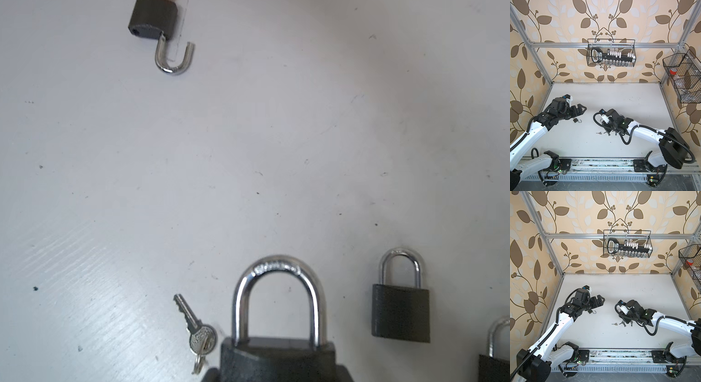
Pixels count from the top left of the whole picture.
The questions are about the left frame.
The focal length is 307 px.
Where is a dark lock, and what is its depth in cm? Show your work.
Pixel: (400, 315)
Edge pixels: (372, 295), (429, 295)
Size in the image = 429 - 372 = 57 px
Actual size ≈ 3.4 cm
Distance from the camera = focal length * actual size / size in the image = 307 * 3.4 / 57 = 18.3 cm
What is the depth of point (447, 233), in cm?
20.3
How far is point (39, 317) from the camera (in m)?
0.20
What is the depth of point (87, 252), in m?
0.21
